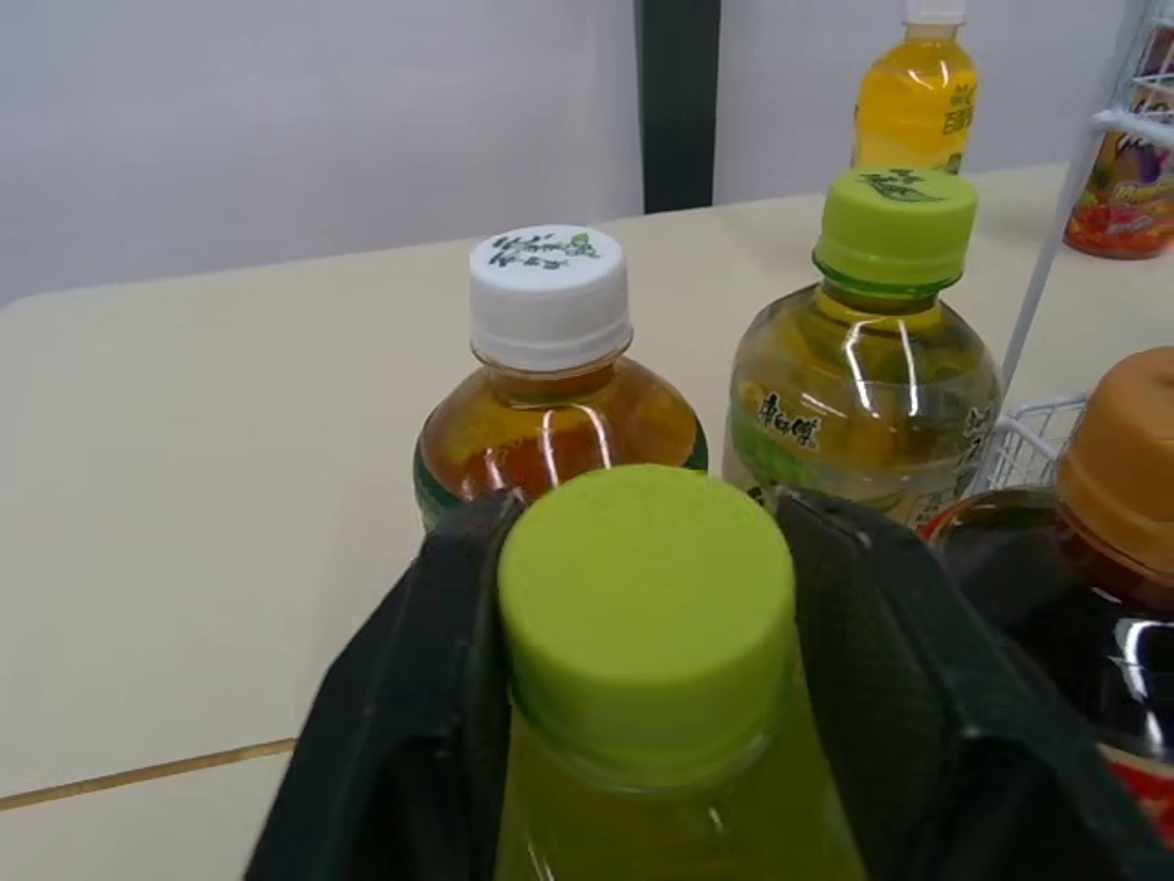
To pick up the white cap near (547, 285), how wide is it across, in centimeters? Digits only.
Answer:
3
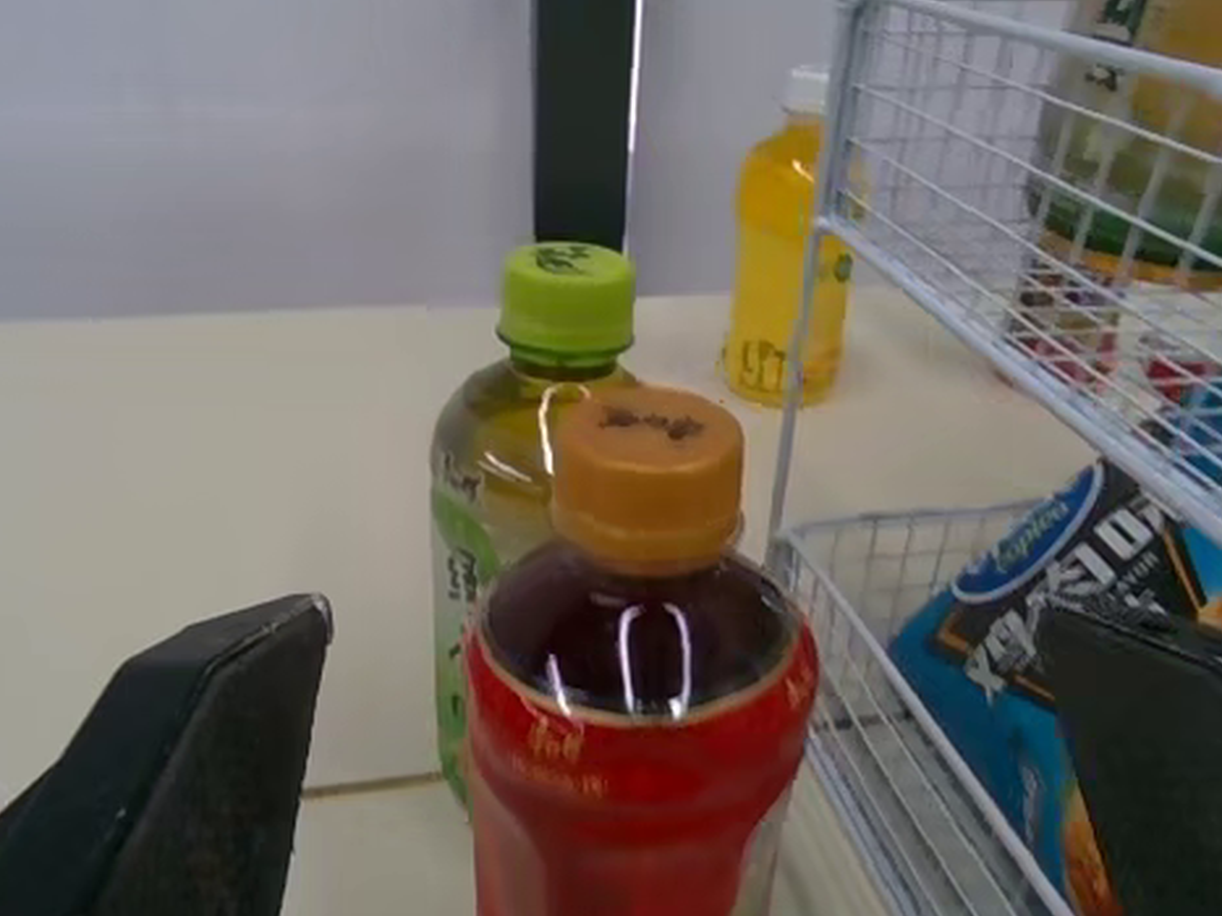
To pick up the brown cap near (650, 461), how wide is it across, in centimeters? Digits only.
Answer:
3
